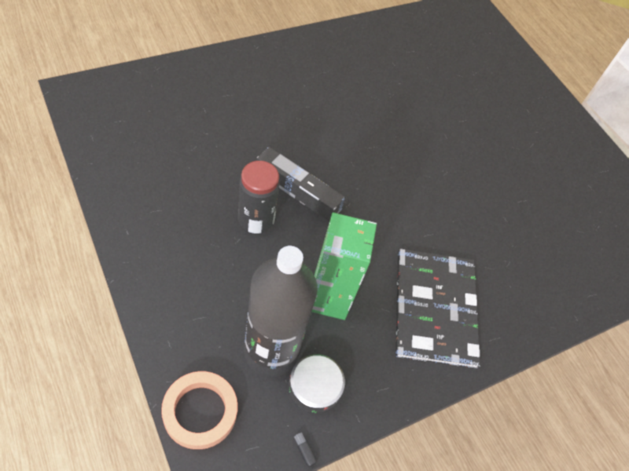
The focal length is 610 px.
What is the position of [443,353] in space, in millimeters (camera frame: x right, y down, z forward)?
(215, 198, 1018)

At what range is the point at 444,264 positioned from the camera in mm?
1113

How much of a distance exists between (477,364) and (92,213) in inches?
28.28

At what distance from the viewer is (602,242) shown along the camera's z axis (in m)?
1.204

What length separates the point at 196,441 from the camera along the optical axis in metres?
0.879

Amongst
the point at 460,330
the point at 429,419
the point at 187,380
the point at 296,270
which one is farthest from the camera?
the point at 429,419

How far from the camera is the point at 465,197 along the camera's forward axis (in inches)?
47.90

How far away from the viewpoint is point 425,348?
1.018 metres

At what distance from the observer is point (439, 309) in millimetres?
1061

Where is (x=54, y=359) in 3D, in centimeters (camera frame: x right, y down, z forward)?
(-68.3, 32.5, 159.6)

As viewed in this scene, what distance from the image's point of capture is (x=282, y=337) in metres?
0.830

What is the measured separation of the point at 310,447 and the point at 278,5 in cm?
200.9

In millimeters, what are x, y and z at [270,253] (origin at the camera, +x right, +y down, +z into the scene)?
(-80, 32, 1088)

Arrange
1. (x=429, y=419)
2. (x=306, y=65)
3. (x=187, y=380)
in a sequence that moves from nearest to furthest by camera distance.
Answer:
(x=187, y=380), (x=306, y=65), (x=429, y=419)

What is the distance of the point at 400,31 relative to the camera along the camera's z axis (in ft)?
4.792

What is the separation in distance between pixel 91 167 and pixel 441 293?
0.683 meters

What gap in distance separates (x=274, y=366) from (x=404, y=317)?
0.831ft

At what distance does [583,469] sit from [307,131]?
118.2cm

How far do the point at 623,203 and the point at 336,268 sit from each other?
72.3 centimetres

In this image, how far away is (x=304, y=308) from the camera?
779 mm

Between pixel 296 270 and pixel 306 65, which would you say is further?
pixel 306 65

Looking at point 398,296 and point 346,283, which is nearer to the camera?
point 346,283

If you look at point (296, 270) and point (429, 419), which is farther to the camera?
point (429, 419)
